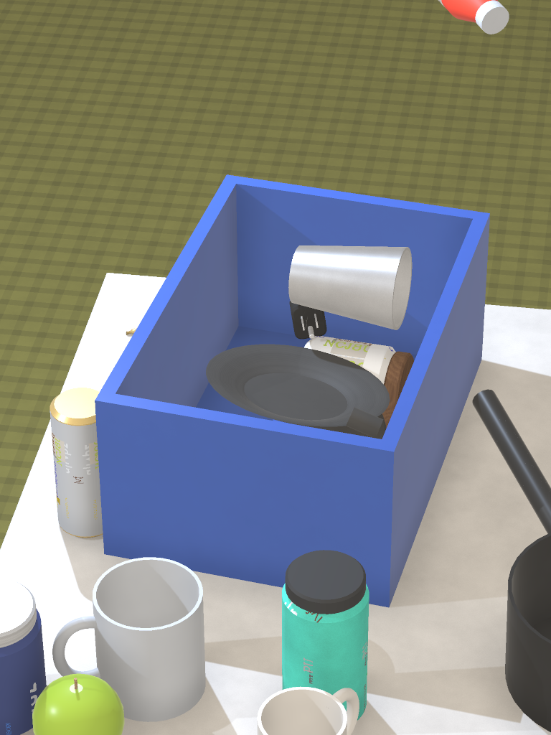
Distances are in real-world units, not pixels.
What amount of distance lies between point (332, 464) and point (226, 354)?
0.22 metres

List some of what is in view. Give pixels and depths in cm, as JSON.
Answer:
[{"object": "plug", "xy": [307, 321], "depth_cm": 221.3}, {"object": "cup", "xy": [353, 281], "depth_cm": 214.7}]

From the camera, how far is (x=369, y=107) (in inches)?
158.15

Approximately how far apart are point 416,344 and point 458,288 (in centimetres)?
20.4

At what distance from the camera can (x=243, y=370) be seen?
2.15 m

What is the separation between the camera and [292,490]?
2.00 metres

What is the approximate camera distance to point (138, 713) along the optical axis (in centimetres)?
193.2

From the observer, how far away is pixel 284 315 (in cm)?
236.3

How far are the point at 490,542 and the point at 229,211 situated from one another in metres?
0.42

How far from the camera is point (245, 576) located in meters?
2.07

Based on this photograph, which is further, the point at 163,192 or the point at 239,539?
the point at 163,192

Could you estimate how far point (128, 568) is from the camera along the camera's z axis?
1947 millimetres

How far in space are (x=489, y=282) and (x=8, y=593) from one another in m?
1.80

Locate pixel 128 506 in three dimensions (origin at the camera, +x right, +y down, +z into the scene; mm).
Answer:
(-127, 121, 2065)

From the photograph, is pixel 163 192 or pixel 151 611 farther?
pixel 163 192

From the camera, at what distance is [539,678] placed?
6.236 feet

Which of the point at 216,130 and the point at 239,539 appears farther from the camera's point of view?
the point at 216,130

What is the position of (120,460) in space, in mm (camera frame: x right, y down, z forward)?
(-133, 80, 2037)
